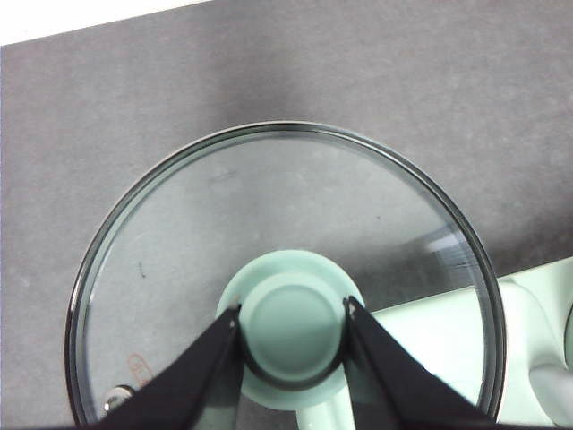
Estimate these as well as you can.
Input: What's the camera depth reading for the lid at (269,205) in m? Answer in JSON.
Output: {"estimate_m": 0.388}
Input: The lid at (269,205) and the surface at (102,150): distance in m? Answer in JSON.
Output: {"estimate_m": 0.180}
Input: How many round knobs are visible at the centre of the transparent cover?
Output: One knob.
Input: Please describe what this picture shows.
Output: A dark gripper is positioned at the pale green knob of a round, transparent lid with a dark rim, above a grey surface with pale green objects at the lower right.
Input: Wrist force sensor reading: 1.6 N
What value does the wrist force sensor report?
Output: 1.6 N
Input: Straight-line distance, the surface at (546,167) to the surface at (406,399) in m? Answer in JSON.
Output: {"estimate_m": 0.421}
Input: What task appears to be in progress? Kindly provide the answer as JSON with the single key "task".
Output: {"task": "grasping or moving a transparent lid by its knob"}
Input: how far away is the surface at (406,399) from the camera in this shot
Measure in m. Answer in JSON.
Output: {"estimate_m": 0.072}
